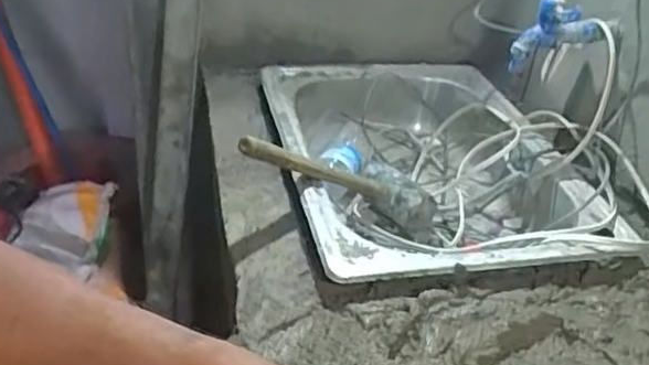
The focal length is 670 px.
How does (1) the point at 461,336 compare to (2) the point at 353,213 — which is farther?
(2) the point at 353,213

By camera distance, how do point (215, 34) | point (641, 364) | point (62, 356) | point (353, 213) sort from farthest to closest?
point (215, 34) > point (353, 213) > point (641, 364) > point (62, 356)

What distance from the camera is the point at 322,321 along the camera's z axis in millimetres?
675

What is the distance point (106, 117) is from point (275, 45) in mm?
1506

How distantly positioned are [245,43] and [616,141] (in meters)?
0.608

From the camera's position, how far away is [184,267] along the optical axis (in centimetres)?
115.2

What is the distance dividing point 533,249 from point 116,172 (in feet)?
6.632

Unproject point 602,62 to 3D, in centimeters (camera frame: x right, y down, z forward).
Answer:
(40.5, -17.6, 95.7)

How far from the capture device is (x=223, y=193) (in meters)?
0.861

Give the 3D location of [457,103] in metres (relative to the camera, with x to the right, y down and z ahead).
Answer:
(0.235, -0.140, 1.165)

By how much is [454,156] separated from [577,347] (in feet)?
1.805

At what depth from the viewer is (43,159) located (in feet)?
6.982

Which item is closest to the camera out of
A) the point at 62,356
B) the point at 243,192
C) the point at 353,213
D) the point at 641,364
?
the point at 62,356

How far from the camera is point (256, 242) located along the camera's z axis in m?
0.775

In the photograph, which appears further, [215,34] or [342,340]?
[215,34]

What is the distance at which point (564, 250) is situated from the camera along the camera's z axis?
2.533 ft

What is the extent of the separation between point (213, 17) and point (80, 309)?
32.04 inches

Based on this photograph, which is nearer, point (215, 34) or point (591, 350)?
point (591, 350)

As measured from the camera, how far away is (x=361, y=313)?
26.50 inches

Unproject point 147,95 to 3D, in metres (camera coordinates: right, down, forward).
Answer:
(-0.287, -0.142, 1.093)

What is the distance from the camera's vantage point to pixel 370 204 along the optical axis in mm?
973

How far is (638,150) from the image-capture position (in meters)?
0.888

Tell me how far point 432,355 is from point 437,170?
549 mm
